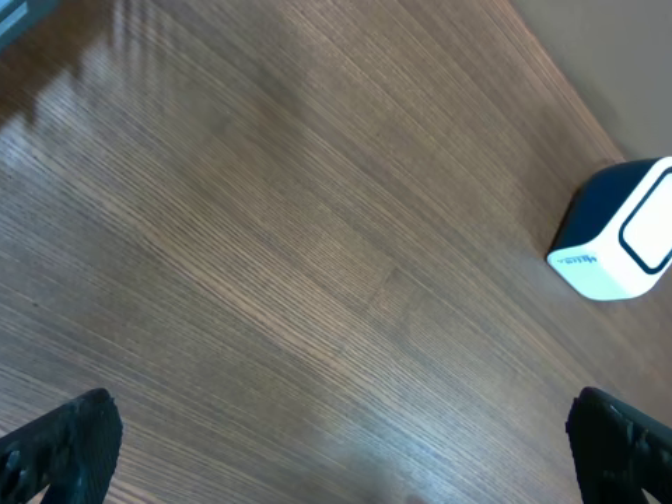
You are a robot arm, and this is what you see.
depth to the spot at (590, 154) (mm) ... 471
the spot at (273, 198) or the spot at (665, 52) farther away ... spot at (665, 52)
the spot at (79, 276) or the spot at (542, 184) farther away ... spot at (542, 184)
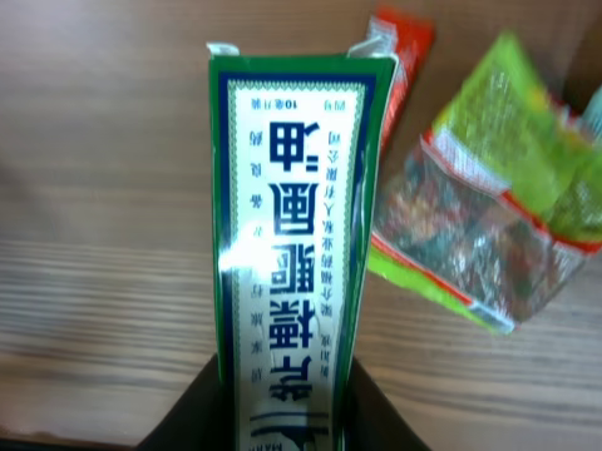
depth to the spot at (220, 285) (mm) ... 75
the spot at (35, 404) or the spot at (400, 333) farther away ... spot at (35, 404)
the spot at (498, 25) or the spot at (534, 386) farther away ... spot at (534, 386)
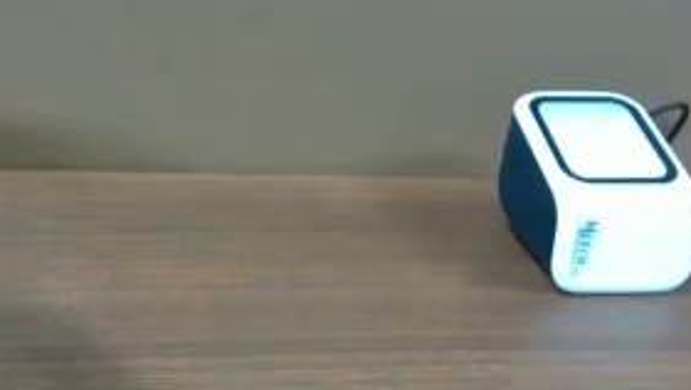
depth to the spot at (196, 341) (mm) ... 416
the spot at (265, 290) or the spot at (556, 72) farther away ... spot at (556, 72)
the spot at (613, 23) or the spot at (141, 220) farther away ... spot at (613, 23)
